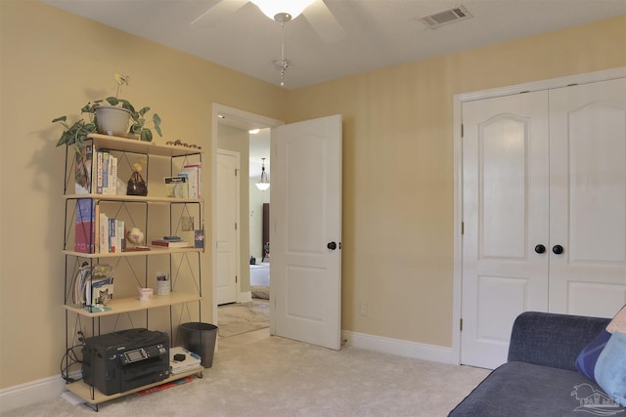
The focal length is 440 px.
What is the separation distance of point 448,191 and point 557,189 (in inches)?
30.8

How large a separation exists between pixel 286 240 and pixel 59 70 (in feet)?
7.79

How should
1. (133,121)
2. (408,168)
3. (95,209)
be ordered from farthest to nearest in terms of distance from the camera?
(408,168), (133,121), (95,209)

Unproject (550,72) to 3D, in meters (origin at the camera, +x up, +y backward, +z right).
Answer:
(0.99, -3.18, 1.73)

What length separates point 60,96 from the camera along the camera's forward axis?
285 centimetres

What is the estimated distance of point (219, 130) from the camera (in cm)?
581

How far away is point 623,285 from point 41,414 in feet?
12.2

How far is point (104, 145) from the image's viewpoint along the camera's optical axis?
293 cm

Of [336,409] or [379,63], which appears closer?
[336,409]

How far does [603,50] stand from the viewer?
9.77ft

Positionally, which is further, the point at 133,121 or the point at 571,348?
the point at 133,121

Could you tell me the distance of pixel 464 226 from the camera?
3510 mm

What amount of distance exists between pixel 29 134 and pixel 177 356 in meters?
1.79

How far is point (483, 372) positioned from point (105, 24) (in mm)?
3778

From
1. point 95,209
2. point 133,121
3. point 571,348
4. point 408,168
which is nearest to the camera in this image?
point 571,348

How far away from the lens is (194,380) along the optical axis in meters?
3.11

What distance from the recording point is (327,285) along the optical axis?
401 cm

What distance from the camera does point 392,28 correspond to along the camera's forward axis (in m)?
3.10

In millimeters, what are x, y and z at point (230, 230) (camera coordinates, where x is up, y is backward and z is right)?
(-313, -6051, -1149)

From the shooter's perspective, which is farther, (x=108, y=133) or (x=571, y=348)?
(x=108, y=133)

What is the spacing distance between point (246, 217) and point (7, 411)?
398 centimetres

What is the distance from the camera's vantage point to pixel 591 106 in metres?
3.02

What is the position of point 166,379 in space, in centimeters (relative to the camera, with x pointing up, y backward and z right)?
(-116, -295, -99)
